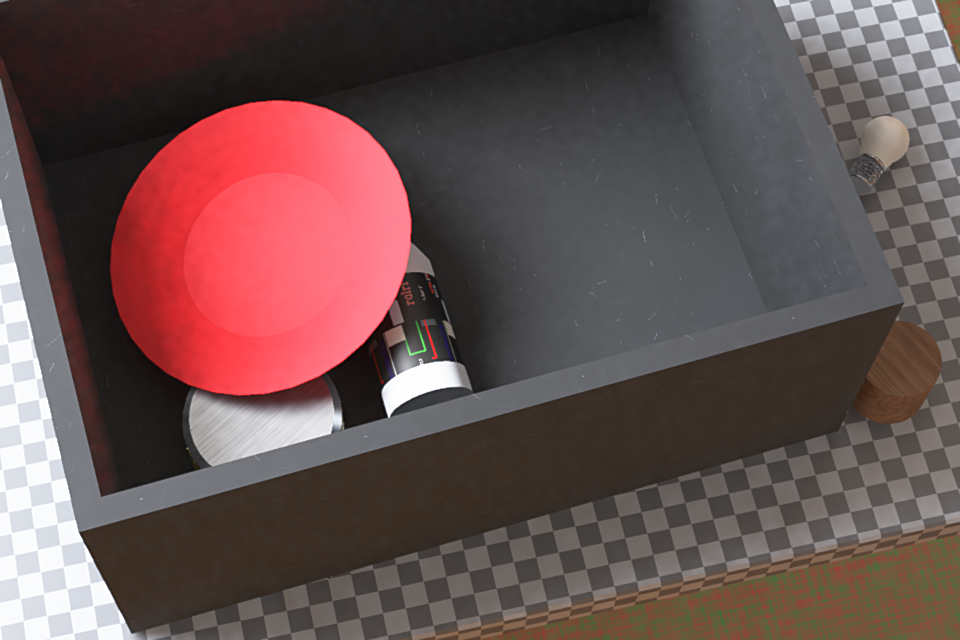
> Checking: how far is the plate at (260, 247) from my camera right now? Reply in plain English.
The plate at (260, 247) appears at a camera distance of 1084 mm.
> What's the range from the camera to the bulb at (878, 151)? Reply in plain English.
The range from the camera to the bulb at (878, 151) is 1142 mm.
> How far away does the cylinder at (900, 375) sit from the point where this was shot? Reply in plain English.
The distance between the lens and the cylinder at (900, 375) is 1065 mm.
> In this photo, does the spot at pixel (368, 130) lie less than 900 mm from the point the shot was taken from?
Nope
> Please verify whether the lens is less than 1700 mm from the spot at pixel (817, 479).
Yep
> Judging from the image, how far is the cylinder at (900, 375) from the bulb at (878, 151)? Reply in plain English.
The real-world distance between the cylinder at (900, 375) and the bulb at (878, 151) is approximately 149 mm.
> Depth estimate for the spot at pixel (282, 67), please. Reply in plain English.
Relative to the camera, the spot at pixel (282, 67) sits at a depth of 1132 mm.
